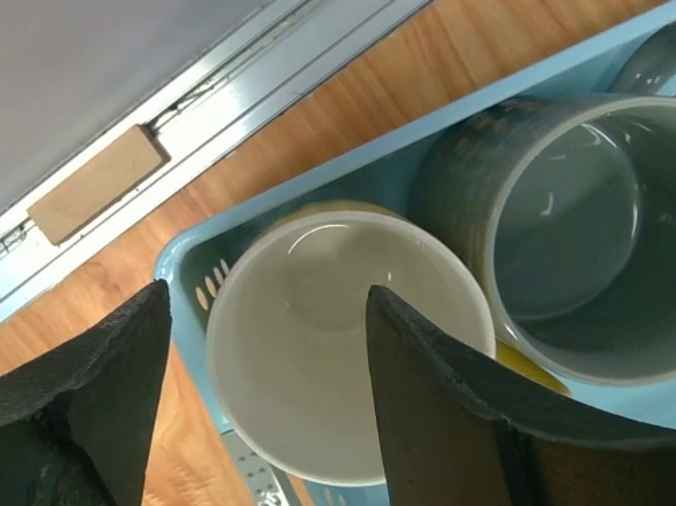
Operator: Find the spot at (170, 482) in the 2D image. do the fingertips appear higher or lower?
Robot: Higher.
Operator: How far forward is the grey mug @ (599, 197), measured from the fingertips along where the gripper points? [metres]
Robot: 0.089
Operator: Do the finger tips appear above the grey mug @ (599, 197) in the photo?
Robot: No.
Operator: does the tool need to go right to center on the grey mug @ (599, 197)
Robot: Yes.
